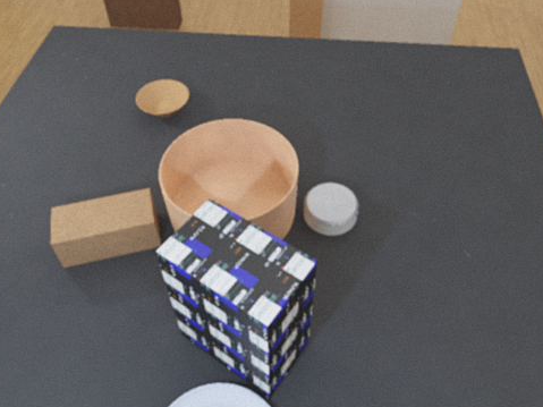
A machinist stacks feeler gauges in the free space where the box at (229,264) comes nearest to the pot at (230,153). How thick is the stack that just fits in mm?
40
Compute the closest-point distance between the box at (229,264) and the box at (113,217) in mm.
122
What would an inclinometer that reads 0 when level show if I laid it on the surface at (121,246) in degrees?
90
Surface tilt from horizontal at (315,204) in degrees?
0
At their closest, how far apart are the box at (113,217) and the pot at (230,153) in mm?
20
